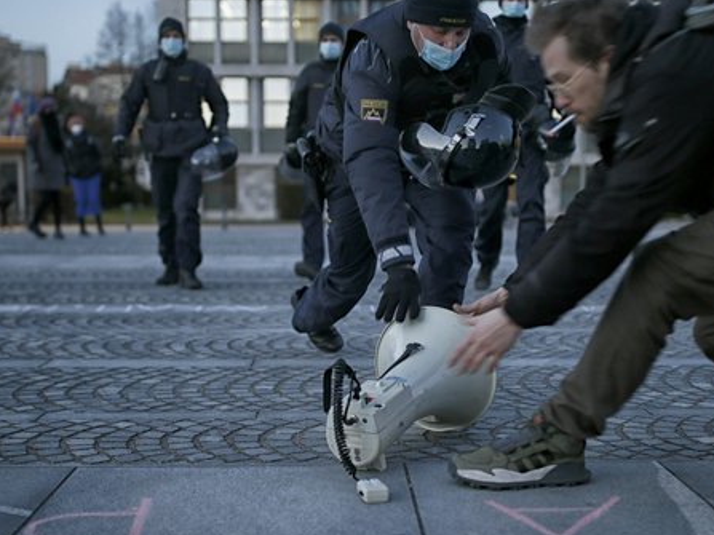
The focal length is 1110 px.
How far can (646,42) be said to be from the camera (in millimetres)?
2749

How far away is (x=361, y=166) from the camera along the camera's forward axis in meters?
4.13

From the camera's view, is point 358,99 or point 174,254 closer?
point 358,99

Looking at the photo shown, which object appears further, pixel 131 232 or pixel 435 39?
pixel 131 232

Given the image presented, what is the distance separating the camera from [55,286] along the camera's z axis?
9.86 meters

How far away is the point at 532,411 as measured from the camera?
14.4ft

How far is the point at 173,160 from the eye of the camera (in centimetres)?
942

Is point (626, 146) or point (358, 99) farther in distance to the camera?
point (358, 99)

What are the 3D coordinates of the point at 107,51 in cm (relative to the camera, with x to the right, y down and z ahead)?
(-1442, -1250, 6565)

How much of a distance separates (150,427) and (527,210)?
4.85m

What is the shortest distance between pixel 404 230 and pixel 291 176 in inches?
198

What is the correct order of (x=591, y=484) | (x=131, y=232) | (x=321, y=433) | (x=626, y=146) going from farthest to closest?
(x=131, y=232) > (x=321, y=433) > (x=591, y=484) > (x=626, y=146)

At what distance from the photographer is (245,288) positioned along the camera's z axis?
31.4 feet

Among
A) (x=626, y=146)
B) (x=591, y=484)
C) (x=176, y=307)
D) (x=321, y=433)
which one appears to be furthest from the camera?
(x=176, y=307)

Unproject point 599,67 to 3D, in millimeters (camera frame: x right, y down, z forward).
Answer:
(634, -522, 2880)

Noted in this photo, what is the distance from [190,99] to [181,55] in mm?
404

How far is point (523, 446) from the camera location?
3.23m

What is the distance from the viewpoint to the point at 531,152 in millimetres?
8459

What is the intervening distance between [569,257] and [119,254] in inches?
473

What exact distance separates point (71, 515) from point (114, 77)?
79.0 metres

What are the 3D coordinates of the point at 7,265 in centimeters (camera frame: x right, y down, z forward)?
(-384, -2, 1247)

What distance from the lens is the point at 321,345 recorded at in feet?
19.2

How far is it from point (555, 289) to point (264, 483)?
1128 millimetres
